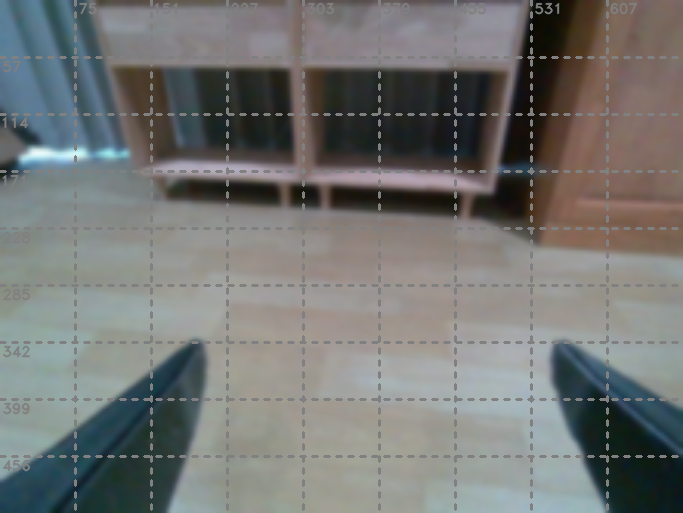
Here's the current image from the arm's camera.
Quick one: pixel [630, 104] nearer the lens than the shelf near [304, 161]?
Yes
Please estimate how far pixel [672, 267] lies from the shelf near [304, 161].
Around 1041 mm
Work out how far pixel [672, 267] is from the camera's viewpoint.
Around 1053 mm
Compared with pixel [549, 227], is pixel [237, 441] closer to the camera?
Yes
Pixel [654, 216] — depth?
Around 1078 mm
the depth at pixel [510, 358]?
Around 815 mm
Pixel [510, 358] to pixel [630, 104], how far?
Around 663 mm
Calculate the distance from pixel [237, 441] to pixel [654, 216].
Around 1123 mm
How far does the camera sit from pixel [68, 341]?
Around 851 mm
